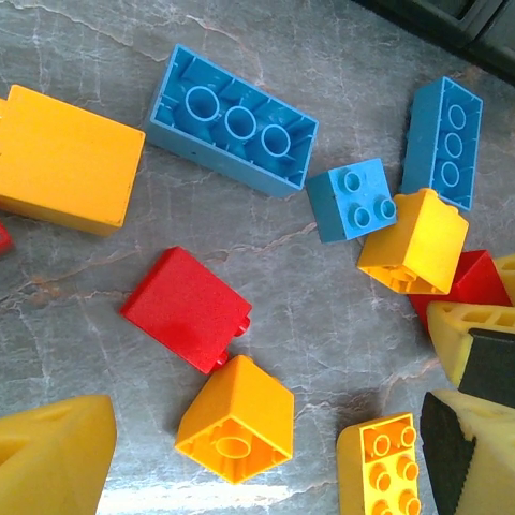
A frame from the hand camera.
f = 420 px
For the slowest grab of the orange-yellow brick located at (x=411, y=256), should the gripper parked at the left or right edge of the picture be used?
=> left
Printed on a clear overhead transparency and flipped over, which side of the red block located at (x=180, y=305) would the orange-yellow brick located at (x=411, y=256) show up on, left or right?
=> left
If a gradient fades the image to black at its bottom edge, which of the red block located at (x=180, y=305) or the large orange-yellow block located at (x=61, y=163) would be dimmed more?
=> the red block
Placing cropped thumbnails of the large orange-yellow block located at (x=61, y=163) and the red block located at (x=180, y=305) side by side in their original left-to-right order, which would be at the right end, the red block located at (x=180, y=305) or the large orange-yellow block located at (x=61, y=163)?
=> the red block
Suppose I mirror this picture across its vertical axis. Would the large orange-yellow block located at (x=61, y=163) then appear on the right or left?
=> right
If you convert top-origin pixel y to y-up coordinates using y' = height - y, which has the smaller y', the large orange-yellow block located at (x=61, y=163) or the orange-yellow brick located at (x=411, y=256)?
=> the orange-yellow brick
